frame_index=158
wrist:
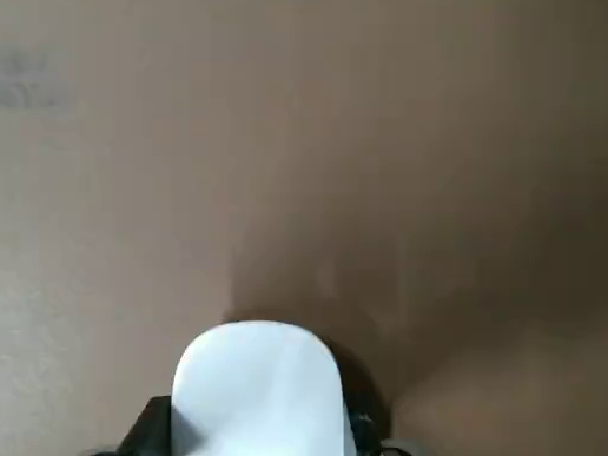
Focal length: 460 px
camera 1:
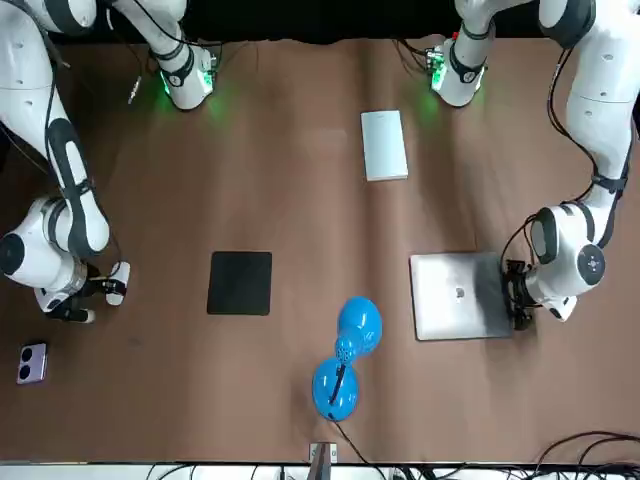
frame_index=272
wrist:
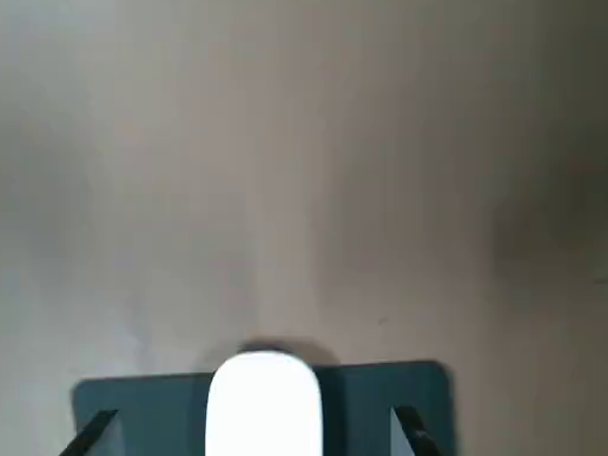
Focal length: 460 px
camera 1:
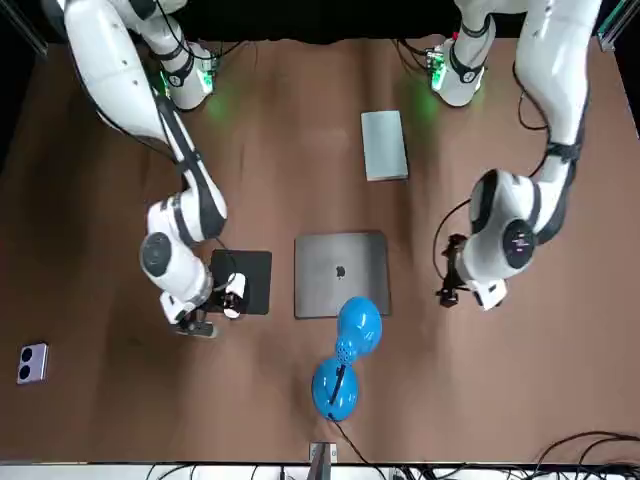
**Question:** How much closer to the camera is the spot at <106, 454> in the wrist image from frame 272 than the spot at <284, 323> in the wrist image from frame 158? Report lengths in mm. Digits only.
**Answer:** 42

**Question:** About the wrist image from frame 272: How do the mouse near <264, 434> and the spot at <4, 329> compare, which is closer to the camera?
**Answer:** mouse near <264, 434>

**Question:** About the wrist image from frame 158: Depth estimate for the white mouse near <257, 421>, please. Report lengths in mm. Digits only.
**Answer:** 144

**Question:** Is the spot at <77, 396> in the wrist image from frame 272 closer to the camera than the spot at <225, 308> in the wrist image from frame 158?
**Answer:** no

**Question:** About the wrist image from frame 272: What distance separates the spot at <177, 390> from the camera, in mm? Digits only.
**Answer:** 249

